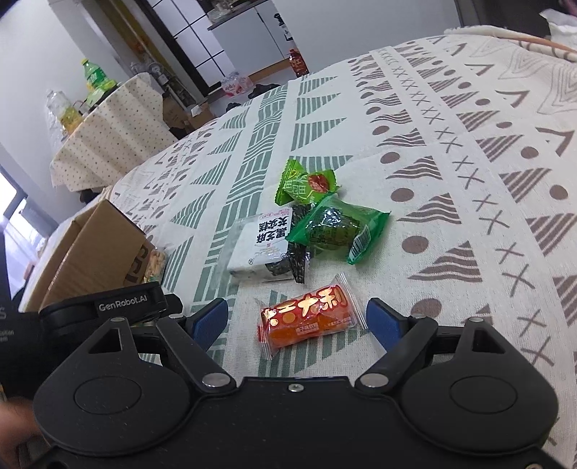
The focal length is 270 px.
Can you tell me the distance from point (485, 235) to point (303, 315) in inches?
4.75

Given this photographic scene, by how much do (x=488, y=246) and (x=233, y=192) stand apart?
25.8 centimetres

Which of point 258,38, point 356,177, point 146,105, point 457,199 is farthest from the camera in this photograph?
point 258,38

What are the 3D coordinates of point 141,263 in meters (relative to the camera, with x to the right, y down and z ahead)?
(-0.180, 0.031, 0.277)

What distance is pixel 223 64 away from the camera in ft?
8.402

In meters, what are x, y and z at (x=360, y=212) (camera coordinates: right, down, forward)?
(0.041, -0.016, 0.168)

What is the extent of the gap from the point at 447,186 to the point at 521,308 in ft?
0.343

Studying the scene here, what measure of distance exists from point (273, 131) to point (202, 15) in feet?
9.802

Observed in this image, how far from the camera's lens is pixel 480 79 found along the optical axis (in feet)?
0.709

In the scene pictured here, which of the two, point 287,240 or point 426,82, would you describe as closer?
point 287,240

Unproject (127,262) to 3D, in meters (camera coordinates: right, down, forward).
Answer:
(-0.186, 0.028, 0.256)

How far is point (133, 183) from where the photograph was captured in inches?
23.06

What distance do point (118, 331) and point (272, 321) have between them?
88mm

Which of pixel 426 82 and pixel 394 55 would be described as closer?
pixel 426 82

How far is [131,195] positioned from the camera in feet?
1.786

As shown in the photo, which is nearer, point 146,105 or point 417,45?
point 417,45

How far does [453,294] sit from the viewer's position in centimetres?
12.6

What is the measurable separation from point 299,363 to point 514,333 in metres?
0.119

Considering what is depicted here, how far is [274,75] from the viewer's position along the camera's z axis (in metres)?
2.125

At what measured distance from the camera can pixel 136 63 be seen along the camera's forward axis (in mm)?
2148

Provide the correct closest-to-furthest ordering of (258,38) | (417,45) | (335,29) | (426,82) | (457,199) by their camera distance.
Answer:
(457,199) → (426,82) → (417,45) → (335,29) → (258,38)

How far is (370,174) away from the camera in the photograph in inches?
8.48

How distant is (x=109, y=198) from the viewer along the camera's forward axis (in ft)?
2.090
